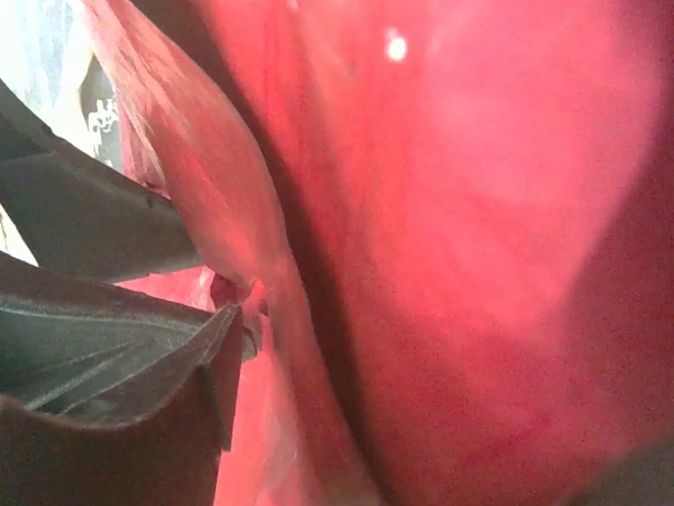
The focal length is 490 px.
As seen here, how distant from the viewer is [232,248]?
0.509 ft

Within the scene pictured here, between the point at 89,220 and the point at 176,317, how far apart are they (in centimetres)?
6.6

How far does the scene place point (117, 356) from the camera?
131mm

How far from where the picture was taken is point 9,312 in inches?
4.24

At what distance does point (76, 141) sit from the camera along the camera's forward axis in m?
0.311

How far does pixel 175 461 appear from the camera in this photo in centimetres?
9.3

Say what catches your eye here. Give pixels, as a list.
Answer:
- paper (496, 201)

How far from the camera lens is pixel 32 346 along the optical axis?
0.394ft

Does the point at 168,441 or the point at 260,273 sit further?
the point at 260,273

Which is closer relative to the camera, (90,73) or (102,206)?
(102,206)

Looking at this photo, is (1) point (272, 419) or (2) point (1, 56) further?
(2) point (1, 56)

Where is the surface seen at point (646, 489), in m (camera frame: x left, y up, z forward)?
(-0.022, -0.017, 0.037)

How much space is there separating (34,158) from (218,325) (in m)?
0.087

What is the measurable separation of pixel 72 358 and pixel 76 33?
0.215 meters

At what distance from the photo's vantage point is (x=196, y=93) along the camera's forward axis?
0.468 feet

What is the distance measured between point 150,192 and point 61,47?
0.177m

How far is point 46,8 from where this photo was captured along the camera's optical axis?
0.283 metres

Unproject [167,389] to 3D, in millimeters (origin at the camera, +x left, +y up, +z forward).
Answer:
(31, -25, 87)
